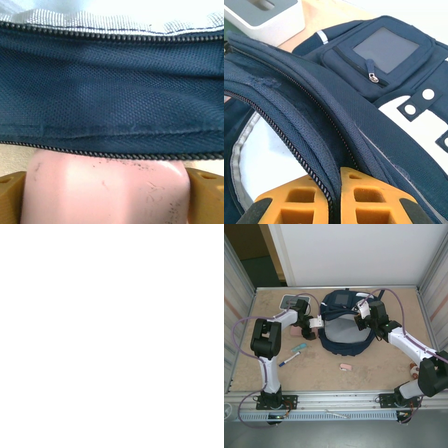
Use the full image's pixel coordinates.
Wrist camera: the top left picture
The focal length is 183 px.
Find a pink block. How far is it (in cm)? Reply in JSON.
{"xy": [94, 198], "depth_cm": 6.7}
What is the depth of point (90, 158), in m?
0.070
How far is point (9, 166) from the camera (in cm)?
10.5
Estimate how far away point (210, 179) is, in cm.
7.6
